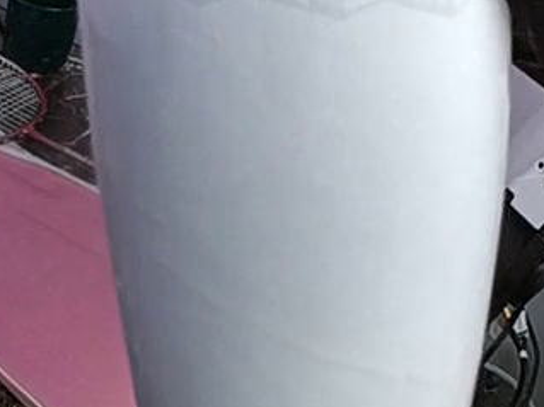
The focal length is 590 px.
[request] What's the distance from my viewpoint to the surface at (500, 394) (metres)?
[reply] 0.508 metres
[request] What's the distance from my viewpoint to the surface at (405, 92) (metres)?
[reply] 0.065 metres
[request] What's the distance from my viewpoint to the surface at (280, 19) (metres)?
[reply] 0.060 metres
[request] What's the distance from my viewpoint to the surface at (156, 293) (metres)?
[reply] 0.080 metres
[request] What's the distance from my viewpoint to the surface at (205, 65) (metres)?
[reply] 0.064 metres
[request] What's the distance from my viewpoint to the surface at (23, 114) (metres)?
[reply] 0.556 metres
